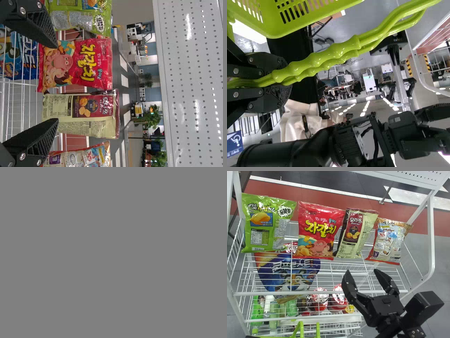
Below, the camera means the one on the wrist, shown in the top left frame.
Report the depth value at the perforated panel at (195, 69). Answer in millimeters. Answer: Roughly 383 mm
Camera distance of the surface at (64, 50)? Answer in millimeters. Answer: Roughly 394 mm
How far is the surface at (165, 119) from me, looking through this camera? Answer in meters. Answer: Roughly 0.389 m
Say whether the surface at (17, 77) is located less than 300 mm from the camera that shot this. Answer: No
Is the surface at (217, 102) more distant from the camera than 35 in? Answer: No
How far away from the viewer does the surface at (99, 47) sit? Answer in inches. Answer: Roughly 16.8 in
